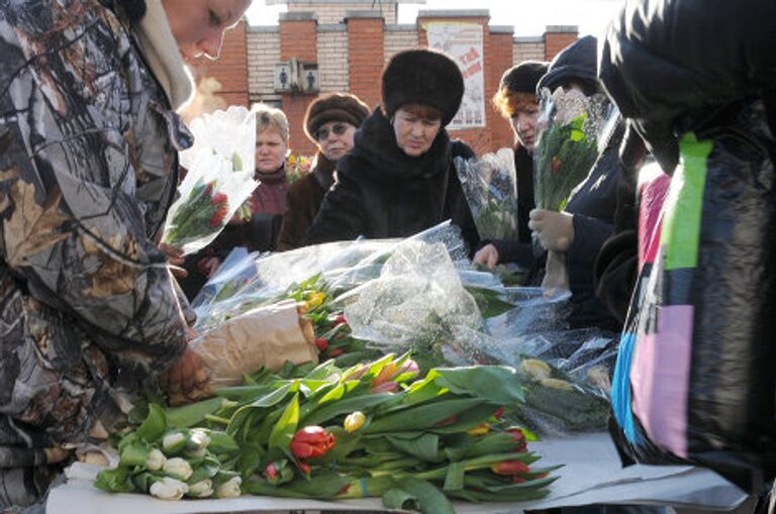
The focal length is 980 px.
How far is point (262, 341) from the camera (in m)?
2.131
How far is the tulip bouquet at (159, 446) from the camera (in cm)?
171.3
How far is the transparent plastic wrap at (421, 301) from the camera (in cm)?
229.7
